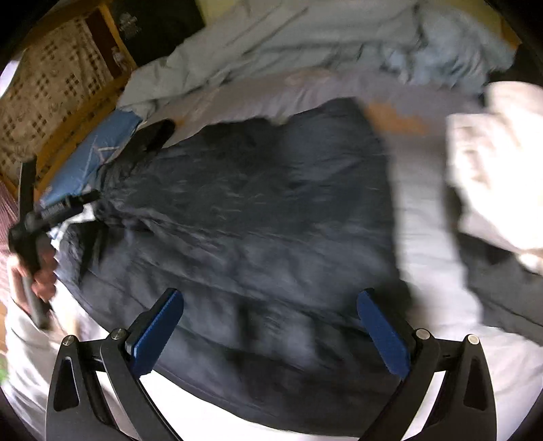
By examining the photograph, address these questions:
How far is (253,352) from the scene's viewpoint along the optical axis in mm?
146

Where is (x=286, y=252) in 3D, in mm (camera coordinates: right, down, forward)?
(14, 22, 187)

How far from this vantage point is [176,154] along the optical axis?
0.354m

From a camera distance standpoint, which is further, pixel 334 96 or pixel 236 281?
pixel 334 96

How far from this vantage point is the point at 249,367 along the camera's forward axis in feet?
0.448

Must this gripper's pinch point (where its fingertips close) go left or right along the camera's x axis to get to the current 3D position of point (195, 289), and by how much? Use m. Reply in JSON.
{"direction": "left", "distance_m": 0.074}

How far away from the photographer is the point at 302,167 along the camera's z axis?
0.747 ft

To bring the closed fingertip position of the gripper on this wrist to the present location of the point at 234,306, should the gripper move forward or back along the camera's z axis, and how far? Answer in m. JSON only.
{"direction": "forward", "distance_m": 0.042}

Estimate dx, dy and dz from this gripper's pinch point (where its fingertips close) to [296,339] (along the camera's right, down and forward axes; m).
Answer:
(0.018, 0.050, 0.016)

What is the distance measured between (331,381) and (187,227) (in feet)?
0.744

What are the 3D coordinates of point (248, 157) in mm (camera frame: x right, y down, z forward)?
(-30, -97, 269)

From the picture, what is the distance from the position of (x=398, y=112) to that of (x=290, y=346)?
43.6cm

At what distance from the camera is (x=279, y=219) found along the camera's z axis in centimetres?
20.7

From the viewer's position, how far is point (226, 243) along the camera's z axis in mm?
211

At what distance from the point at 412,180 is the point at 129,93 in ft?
3.211

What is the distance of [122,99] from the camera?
57.6 centimetres

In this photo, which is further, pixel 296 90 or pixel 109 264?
pixel 296 90

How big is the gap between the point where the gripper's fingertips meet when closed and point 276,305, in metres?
0.048

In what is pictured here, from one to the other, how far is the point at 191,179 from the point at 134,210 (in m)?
0.123

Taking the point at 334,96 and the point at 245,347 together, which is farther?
the point at 334,96

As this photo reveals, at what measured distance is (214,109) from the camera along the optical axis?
0.500m

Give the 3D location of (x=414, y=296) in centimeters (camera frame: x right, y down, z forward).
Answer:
(13.9, 6.6, 16.1)

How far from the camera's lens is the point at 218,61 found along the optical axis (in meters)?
0.510

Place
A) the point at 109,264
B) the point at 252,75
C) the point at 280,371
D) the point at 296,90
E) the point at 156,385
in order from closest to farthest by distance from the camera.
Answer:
the point at 280,371 → the point at 156,385 → the point at 109,264 → the point at 296,90 → the point at 252,75

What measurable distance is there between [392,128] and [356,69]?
0.345 m

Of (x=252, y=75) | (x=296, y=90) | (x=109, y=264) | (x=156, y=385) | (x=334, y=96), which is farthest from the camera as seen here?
(x=252, y=75)

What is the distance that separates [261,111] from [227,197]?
303 millimetres
